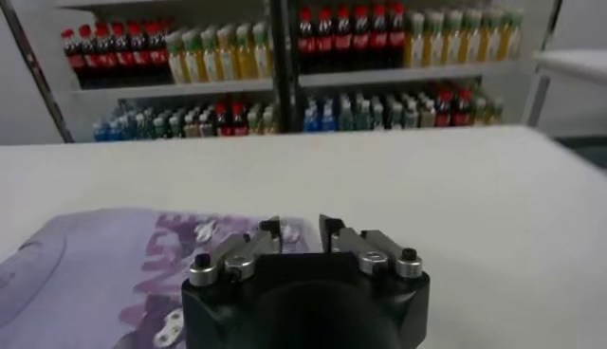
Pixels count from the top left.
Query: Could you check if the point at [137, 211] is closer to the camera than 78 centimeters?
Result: Yes
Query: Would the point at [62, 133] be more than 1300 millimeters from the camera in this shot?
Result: Yes
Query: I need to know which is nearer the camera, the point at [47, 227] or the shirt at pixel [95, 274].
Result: The shirt at pixel [95, 274]
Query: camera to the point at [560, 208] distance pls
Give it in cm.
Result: 33.5 centimeters
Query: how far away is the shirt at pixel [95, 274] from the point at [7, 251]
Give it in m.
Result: 0.129 meters
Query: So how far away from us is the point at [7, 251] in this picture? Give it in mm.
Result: 336 millimeters
